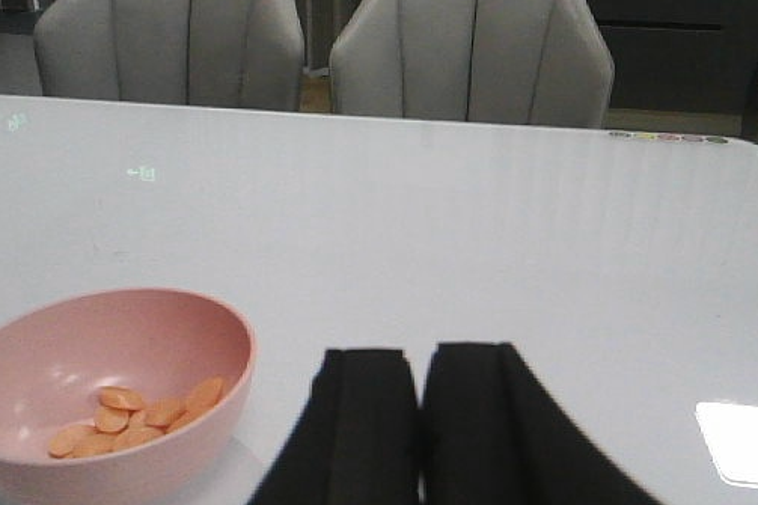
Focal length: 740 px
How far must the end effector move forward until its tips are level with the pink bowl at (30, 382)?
20.1 cm

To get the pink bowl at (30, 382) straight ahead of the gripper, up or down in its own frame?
down

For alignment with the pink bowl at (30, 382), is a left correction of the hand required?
yep

